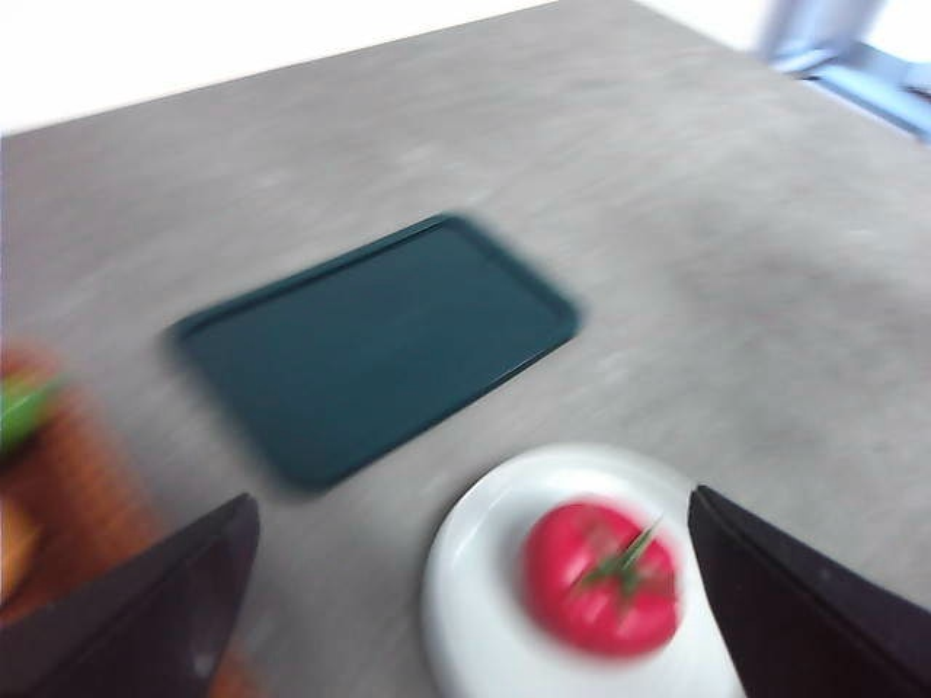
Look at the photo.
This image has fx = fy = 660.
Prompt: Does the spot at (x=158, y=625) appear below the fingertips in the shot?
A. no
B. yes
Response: B

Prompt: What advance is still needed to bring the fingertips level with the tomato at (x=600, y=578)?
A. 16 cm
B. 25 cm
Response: A

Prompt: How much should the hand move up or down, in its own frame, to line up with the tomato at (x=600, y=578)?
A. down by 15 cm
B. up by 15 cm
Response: A

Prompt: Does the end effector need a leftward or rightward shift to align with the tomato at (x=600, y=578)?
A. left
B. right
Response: B

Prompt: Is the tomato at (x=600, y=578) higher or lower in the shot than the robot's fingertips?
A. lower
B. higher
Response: A

